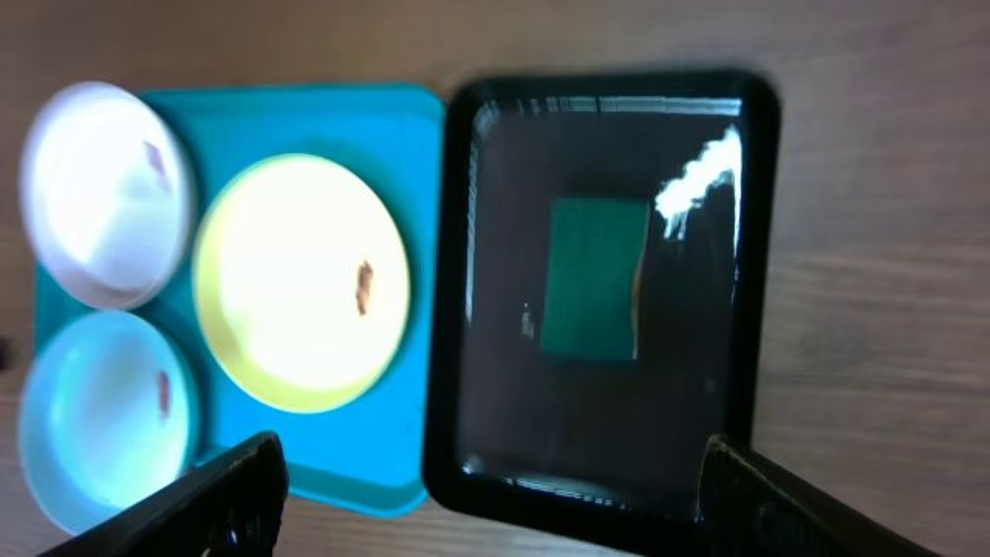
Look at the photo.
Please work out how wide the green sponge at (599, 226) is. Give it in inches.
2.0 in
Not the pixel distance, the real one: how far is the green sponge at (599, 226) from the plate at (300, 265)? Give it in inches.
8.9 in
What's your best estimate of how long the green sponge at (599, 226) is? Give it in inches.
3.6 in
